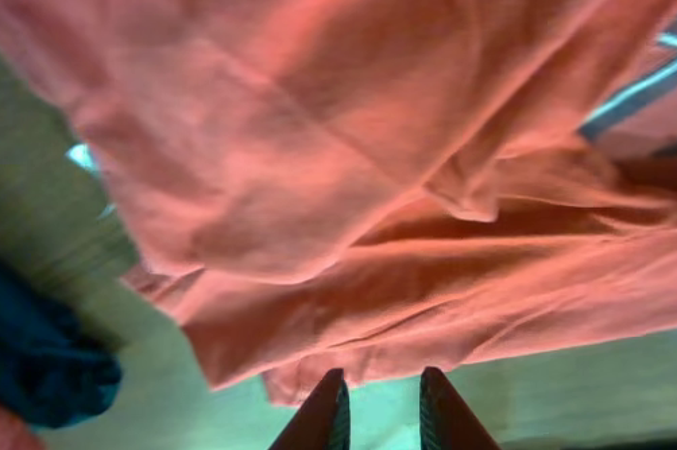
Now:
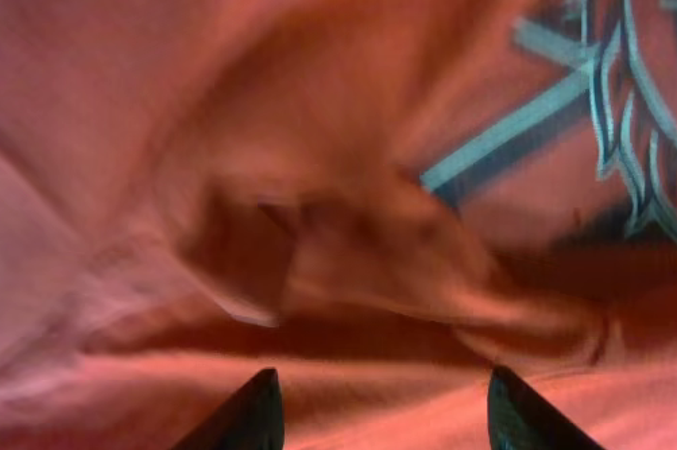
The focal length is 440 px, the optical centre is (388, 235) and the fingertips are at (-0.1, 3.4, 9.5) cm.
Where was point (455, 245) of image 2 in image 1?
[596, 164]
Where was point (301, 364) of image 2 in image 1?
[492, 240]
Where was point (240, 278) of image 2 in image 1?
[467, 197]
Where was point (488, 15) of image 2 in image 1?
[653, 26]
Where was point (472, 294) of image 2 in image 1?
[602, 192]
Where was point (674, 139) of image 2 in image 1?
out of view
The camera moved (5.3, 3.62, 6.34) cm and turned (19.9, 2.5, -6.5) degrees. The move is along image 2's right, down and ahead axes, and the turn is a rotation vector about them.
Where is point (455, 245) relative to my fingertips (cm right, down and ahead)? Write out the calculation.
Match in image 1: (596, 164)
Lens distortion: small
Without the rotation = (596, 164) rotated by (-19.9, -2.5, 6.5) degrees = (573, 341)
Parallax in x = 573 - 455 = 118 px
Pixels from centre = 573 - 388 = 185 px
Depth = (focal length * move right - pixels from centre * move ahead) / parallax = (440 * 5.3 - 185 * 6.34) / 118 = (2332 - 1172.9) / 118 = 1159.1 / 118 = 9.8 cm
Right of the camera = (x - centre x) * depth / focal length = (455 - 388) * 9.8 / 440 = 1.5 cm
Down from the camera = (y - centre y) * depth / focal length = (245 - 235) * 9.8 / 440 = 0.2 cm
From the fingertips = (right, down, depth) - fingertips = (1.5, 0.2, 9.8) - (-0.1, 3.4, 9.5) = (1.6, -3.2, 0.3) cm
Would the fingertips close on that exact spot? no
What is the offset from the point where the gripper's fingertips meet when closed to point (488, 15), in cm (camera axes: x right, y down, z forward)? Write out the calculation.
Match in image 1: (653, 26)
Lens distortion: small
Without the rotation = (653, 26) rotated by (-19.9, -2.5, 6.5) degrees = (619, 221)
Parallax in y = 221 - 15 = 206 px
Pixels from centre = 221 - 235 = -14 px
Depth = (focal length * move down - pixels from centre * move ahead) / parallax = (440 * 3.62 - (-14) * 6.34) / 206 = (1592.8 - (-88.76)) / 206 = 1681.56 / 206 = 8.2 cm
Right of the camera = (x - centre x) * depth / focal length = (488 - 388) * 8.2 / 440 = 1.9 cm
Down from the camera = (y - centre y) * depth / focal length = (15 - 235) * 8.2 / 440 = -4.1 cm
From the fingertips = (right, down, depth) - fingertips = (1.9, -4.1, 8.2) - (-0.1, 3.4, 9.5) = (2.0, -7.5, -1.3) cm
Would the fingertips close on that exact spot? no
